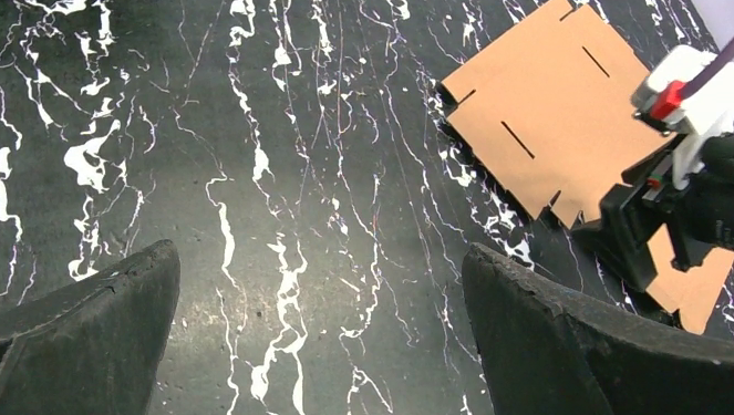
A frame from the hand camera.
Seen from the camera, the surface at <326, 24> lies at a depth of 17.8 in.
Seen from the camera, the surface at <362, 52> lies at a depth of 18.1 in.
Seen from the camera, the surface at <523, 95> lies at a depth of 20.7 in.
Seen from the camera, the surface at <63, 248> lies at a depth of 11.6 in.
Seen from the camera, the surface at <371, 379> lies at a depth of 13.8 in.
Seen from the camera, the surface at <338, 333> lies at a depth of 13.8 in.
